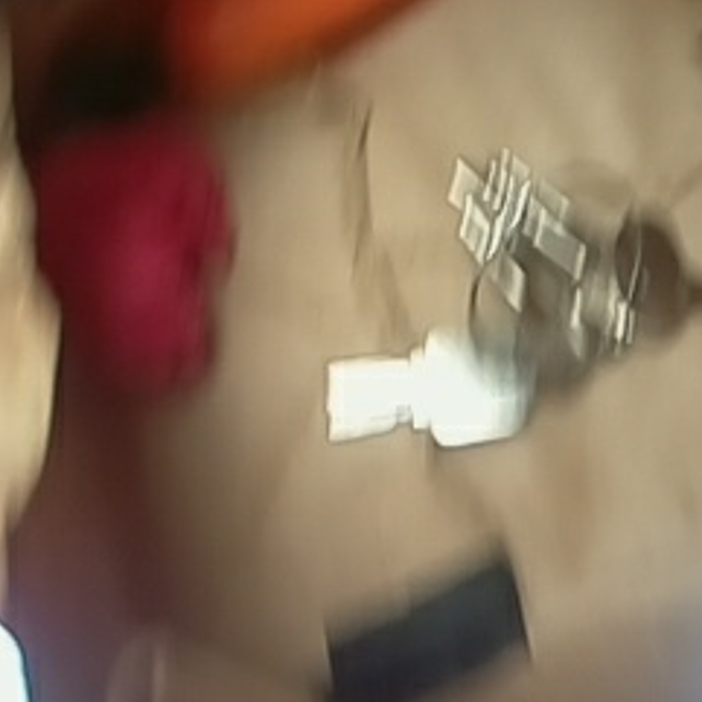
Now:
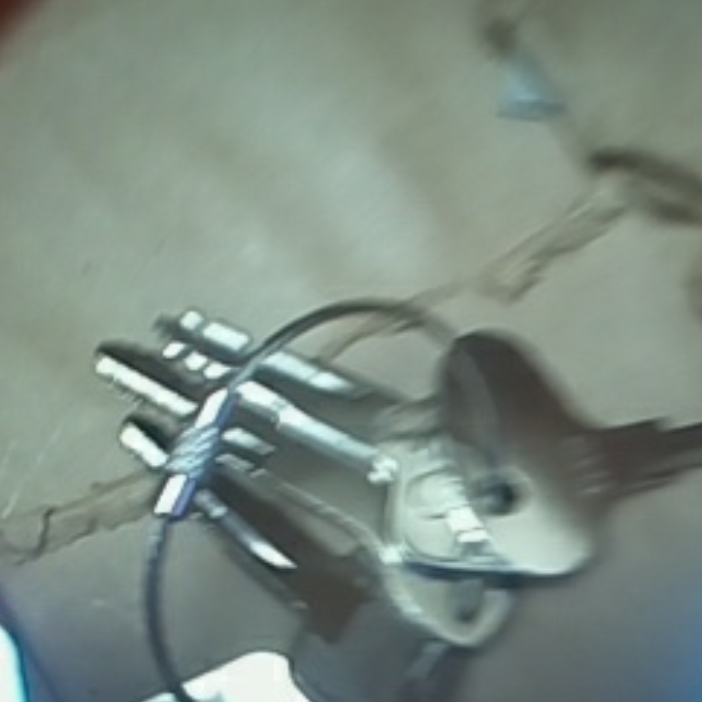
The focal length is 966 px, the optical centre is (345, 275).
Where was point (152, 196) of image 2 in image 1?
[497, 96]
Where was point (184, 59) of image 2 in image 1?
[529, 26]
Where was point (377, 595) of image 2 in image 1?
[563, 319]
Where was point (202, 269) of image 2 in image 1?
[514, 140]
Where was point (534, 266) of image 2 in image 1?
[688, 181]
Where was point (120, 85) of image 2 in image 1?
[492, 33]
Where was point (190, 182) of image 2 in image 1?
[518, 93]
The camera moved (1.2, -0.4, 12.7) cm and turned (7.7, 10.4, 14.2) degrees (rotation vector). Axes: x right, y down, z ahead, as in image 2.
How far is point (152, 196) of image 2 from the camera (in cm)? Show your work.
Match in image 1: (497, 96)
Lens distortion: small
Without the rotation = (497, 96) rotated by (-7.7, -10.4, -14.2) degrees = (289, 218)
Shift in x = 289 - 152 = 137 px
Pixels from centre = 289 - 345 = -56 px
Depth = (focal length * move right - pixels from centre * move ahead) / shift = (966 * 1.2 - (-56) * 12.7) / 137 = (1159.2 - (-711.2)) / 137 = 1870.4 / 137 = 13.7 cm
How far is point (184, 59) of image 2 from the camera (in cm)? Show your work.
Match in image 1: (529, 26)
Lens distortion: small
Without the rotation = (529, 26) rotated by (-7.7, -10.4, -14.2) degrees = (302, 147)
Shift in x = 302 - 184 = 118 px
Pixels from centre = 302 - 345 = -43 px
Depth = (focal length * move right - pixels from centre * move ahead) / shift = (966 * 1.2 - (-43) * 12.7) / 118 = (1159.2 - (-546.1)) / 118 = 1705.3 / 118 = 14.5 cm
